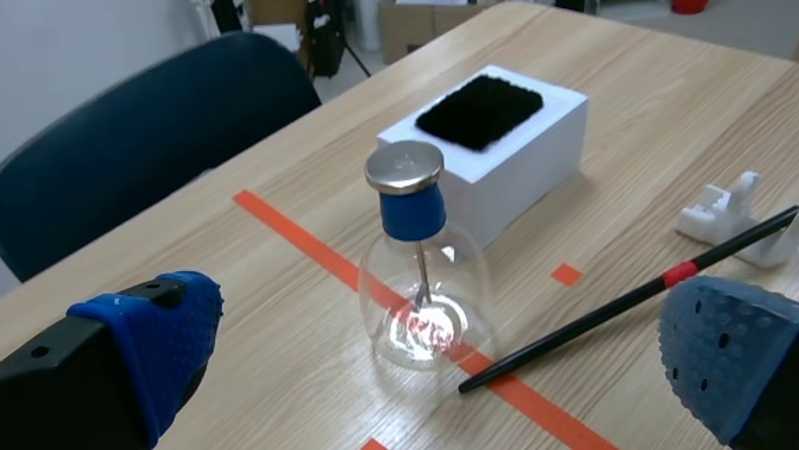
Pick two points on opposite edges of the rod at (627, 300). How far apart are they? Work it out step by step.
Real span ≈ 29.4 cm
Edge pixels: (458, 390), (798, 210)
Span in the image = √((798 - 458)² + (390 - 210)²) = 385 px
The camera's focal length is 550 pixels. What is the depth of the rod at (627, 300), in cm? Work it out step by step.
Depth = focal length · real span / span in the image = 550 · 29.4 / 385 = 42.0 cm
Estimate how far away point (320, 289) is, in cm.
48.1
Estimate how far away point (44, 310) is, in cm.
50.8
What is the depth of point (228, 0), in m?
1.846
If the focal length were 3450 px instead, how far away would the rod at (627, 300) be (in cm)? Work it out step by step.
Depth = focal length · real span / span in the image = 3450 · 29.4 / 385 = 263.5 cm
